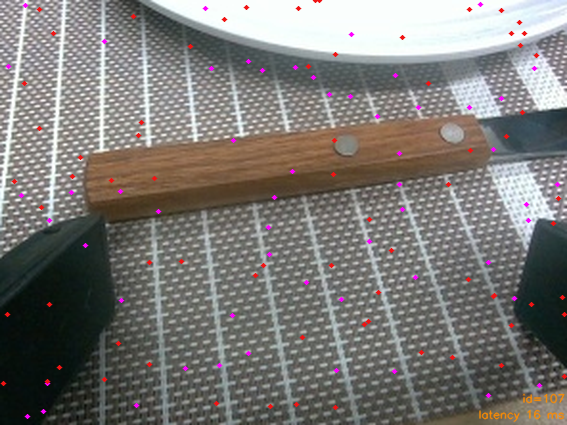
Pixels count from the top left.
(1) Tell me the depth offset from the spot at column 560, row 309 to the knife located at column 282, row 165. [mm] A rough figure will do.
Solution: About 23 mm.
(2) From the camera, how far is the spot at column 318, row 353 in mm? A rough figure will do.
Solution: About 91 mm.
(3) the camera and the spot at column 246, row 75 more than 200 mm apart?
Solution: No.
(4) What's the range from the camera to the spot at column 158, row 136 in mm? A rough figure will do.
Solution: About 115 mm.
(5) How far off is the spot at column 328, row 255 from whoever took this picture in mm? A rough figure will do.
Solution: About 101 mm.
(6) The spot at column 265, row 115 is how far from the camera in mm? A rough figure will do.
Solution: About 119 mm.
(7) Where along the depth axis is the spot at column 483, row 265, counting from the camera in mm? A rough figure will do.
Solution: About 101 mm.
